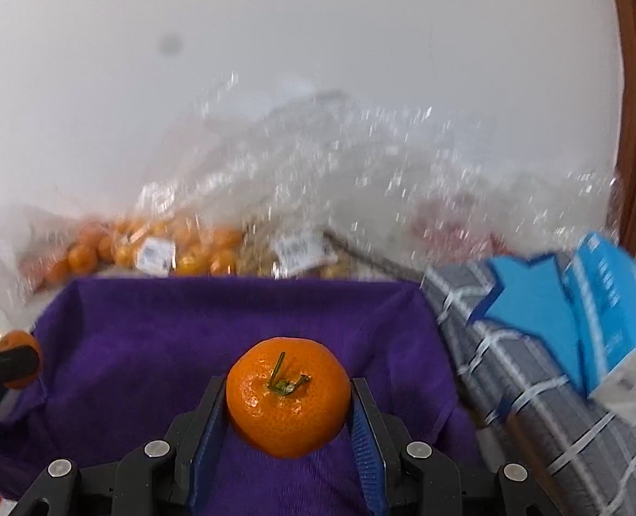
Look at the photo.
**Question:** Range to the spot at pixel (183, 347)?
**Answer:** 24.0 cm

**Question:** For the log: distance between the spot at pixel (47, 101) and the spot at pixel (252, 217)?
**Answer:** 37.8 cm

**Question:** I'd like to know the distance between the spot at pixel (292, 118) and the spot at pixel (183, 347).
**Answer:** 26.6 cm

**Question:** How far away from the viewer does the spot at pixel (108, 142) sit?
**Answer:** 36.9 cm

